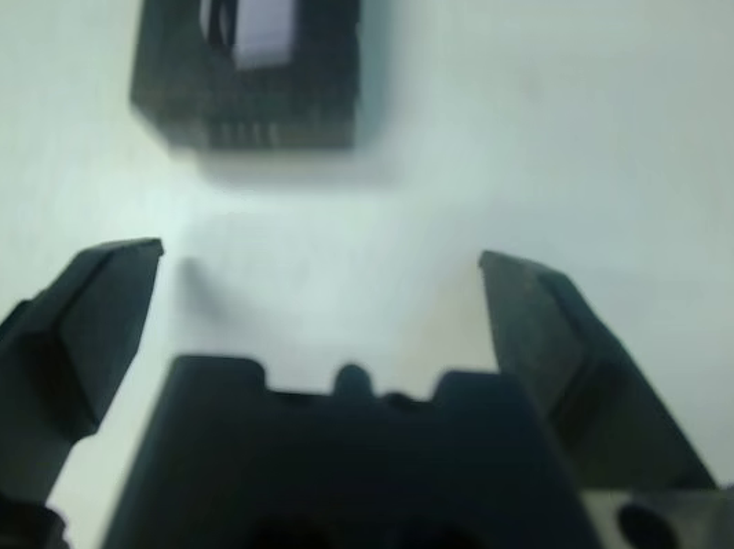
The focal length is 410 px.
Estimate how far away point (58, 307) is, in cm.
7.7
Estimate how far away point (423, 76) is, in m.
0.122
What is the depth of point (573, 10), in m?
0.116
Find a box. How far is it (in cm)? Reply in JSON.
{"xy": [248, 95], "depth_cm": 10.8}
